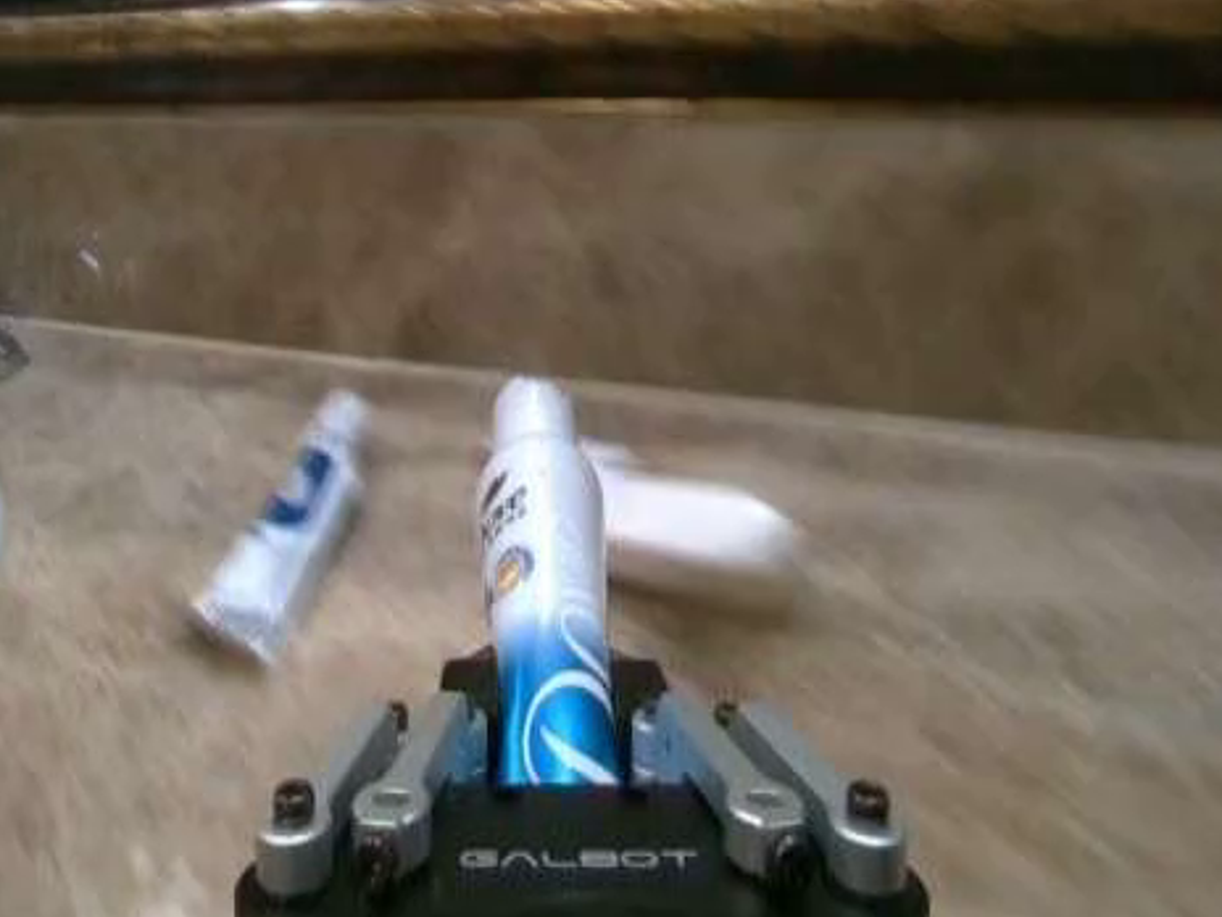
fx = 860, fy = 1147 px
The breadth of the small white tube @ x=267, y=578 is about 4 centimeters.
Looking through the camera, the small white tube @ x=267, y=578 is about 40 centimeters away.
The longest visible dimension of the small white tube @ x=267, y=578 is 14 centimeters.
